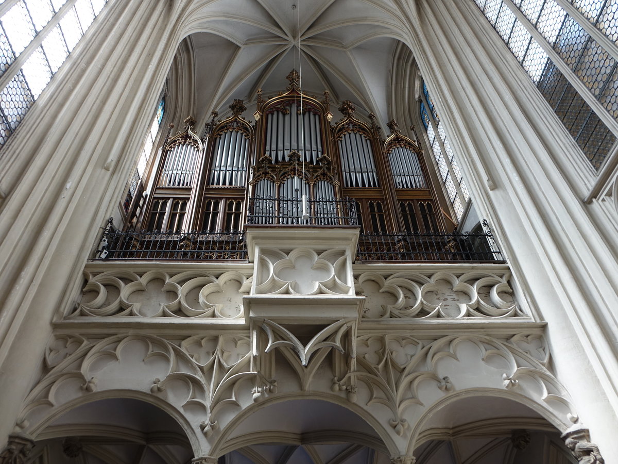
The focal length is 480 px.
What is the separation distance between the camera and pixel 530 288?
5809mm

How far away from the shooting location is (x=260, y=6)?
41.1 ft

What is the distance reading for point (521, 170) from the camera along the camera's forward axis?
249 inches

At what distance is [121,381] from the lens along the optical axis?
506 centimetres

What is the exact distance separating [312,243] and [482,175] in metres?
2.76

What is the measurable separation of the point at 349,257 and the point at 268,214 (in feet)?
6.21

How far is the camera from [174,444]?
581 cm

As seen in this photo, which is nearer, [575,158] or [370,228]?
[575,158]

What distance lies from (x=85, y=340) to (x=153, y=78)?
15.2ft

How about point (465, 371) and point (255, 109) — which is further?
point (255, 109)

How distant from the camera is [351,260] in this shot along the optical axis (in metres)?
5.87

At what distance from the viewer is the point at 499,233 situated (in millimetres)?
6438

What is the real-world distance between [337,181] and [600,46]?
4.64 meters

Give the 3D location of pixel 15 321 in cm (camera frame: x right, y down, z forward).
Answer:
(-282, 86, 464)

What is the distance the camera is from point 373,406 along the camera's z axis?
506 centimetres

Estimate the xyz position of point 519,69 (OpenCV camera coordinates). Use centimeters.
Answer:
(311, -240, 714)

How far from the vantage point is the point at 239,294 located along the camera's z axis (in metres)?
5.99

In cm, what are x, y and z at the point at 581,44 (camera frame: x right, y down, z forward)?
(328, -226, 582)

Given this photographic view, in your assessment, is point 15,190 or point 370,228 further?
point 370,228

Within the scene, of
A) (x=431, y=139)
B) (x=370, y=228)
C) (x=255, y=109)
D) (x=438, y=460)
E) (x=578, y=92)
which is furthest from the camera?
(x=255, y=109)

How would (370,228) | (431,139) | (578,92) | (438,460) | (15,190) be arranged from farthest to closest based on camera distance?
(431,139), (370,228), (438,460), (578,92), (15,190)

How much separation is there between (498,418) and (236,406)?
3210mm

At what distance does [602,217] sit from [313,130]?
690 centimetres
